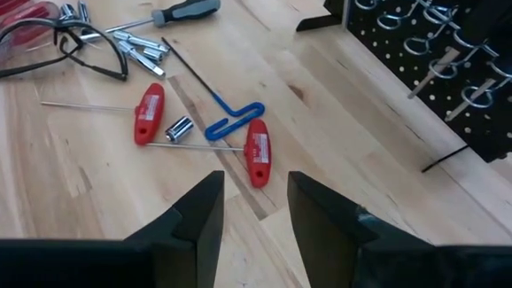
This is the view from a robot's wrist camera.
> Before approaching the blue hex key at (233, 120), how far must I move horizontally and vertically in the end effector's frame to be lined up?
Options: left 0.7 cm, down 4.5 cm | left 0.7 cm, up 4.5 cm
left 0.7 cm, down 4.5 cm
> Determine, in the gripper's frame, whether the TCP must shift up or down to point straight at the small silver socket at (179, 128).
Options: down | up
down
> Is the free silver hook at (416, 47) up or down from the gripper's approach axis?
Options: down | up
up
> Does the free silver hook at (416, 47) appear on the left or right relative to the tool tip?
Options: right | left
right
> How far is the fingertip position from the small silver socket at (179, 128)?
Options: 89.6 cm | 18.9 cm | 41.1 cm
18.9 cm
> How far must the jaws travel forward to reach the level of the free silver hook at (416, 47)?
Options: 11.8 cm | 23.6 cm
23.6 cm
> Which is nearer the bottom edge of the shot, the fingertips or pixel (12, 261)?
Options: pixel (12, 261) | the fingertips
pixel (12, 261)
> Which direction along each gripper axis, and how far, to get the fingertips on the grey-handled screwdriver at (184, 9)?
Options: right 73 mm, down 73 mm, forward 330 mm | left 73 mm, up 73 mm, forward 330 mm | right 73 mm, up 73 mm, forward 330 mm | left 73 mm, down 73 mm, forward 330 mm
left 73 mm, up 73 mm, forward 330 mm
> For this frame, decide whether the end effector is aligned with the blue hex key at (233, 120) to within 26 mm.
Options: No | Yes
No
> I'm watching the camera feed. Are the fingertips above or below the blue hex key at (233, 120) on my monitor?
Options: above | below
below
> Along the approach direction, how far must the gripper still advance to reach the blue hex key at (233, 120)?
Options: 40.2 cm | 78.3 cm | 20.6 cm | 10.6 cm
20.6 cm
